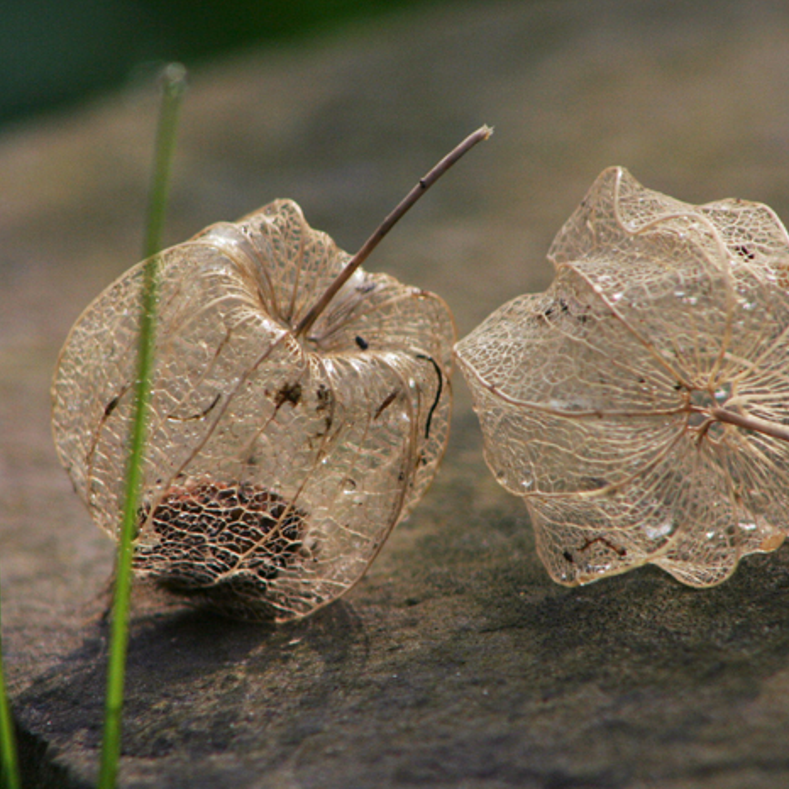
The dried lantern pod @ (259, 410) has a width of 36mm.
The depth of the dried physalis husk @ (679, 388) is 139mm.
The dried lantern pod @ (259, 410) sits 144mm from the camera.
